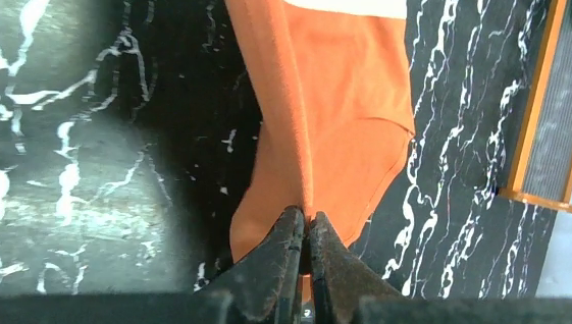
How far away from the viewer does the point at (286, 258) sit in mm? No need to be exact.
approximately 99 millimeters

Which is the closer of the two, the point at (490, 11) or the point at (13, 132)?
the point at (13, 132)

Report the depth value at the point at (197, 78). Report lengths in mm. No need to be exact.
approximately 285 millimeters

Give me the depth of the point at (436, 14). Report lengths in mm. No need to be exact.
approximately 413 millimeters

